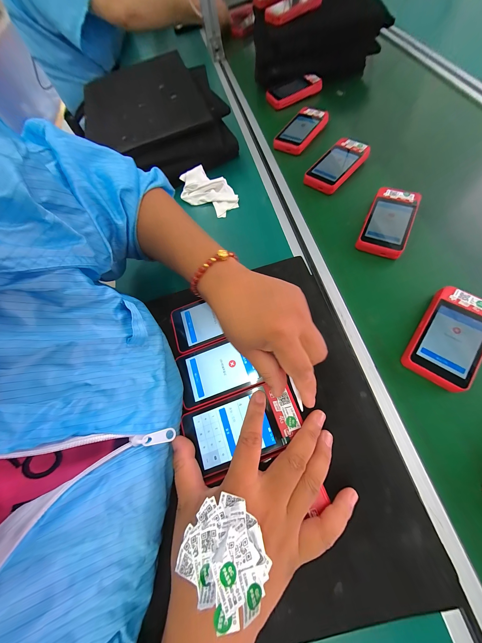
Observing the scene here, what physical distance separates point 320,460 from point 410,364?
160 mm

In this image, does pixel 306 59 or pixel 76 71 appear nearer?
pixel 306 59

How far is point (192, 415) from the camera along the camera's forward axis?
8.73 inches

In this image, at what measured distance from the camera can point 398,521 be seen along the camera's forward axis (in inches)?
7.12

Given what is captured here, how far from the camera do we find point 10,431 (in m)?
0.13

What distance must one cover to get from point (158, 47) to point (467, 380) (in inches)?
50.49

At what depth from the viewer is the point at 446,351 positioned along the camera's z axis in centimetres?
23.9

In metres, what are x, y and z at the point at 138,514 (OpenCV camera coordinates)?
(-0.077, 0.145, 0.157)

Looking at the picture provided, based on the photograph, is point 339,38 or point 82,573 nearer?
point 82,573

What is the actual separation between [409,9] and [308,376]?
1.29 metres

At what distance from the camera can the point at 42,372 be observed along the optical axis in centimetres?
15.2

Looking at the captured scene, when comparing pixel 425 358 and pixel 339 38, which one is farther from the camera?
pixel 339 38

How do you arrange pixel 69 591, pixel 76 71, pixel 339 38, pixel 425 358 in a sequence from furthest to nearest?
1. pixel 76 71
2. pixel 339 38
3. pixel 425 358
4. pixel 69 591

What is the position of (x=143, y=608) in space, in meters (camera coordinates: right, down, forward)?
(-0.071, 0.210, 0.153)

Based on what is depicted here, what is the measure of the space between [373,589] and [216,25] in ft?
3.83

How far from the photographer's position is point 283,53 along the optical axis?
0.50m

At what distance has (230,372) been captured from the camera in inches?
9.17

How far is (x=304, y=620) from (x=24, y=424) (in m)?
0.26

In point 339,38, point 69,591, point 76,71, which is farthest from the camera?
point 76,71

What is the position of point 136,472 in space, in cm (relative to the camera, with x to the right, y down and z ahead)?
(-8.2, 11.8, 16.3)

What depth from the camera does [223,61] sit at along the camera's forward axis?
0.68 metres

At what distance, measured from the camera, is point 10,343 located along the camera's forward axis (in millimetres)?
136

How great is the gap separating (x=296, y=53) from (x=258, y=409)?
789mm
